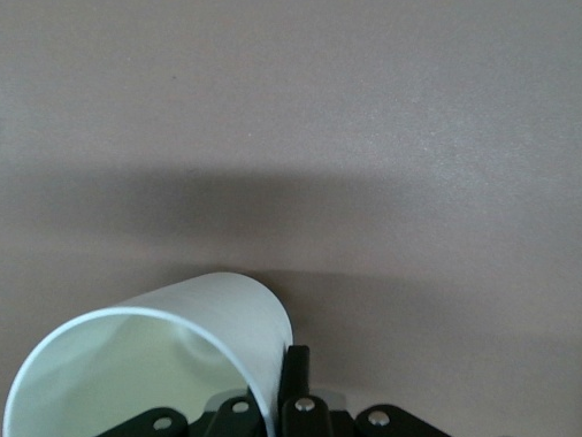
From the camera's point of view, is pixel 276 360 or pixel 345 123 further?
pixel 345 123

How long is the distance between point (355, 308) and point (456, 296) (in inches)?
1.76

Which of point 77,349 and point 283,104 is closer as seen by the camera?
point 77,349

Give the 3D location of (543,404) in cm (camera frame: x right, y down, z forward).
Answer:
(11.3, 8.3, 19.5)

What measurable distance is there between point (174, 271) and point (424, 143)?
12.6 cm

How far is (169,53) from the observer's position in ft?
0.649

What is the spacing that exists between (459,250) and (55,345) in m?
0.156

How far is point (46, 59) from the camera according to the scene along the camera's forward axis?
0.668 ft

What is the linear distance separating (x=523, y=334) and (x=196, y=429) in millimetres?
148

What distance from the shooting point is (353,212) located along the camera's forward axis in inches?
7.71

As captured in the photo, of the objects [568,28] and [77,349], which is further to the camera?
[568,28]

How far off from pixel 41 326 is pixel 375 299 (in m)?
0.157

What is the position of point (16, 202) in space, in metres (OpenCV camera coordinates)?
(-0.127, -0.007, 0.212)

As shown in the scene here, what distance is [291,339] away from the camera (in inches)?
7.57

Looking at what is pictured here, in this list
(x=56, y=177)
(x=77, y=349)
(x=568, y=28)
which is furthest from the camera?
(x=56, y=177)

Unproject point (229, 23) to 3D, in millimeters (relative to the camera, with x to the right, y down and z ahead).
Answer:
(-27, -86, 194)

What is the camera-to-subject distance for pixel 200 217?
0.203 m

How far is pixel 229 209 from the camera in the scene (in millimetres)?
202

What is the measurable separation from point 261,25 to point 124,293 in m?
0.136

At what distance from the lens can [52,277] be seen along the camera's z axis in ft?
0.700

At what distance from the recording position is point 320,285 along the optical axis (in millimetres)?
201

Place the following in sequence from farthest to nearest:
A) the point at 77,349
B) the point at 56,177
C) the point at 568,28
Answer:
the point at 56,177
the point at 568,28
the point at 77,349

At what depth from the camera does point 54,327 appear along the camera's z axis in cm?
21.6
